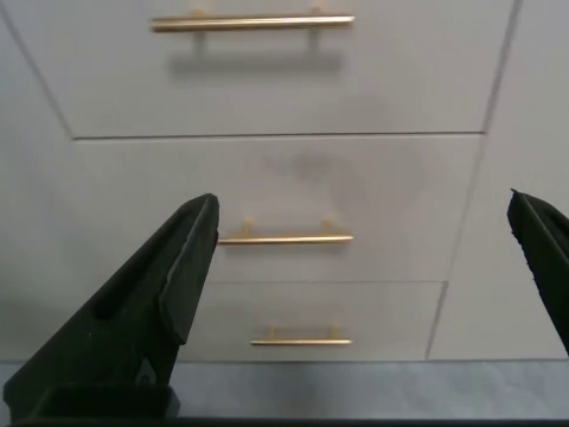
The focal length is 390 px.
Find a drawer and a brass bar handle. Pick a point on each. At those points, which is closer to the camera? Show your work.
Drawer: at (392, 75), depth ≈ 32.3 cm
Brass bar handle: at (198, 23), depth ≈ 26.6 cm
Depths: 26.6 < 32.3
Closer: brass bar handle
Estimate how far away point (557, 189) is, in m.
0.415
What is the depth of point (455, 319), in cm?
60.5
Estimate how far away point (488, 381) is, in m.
0.704
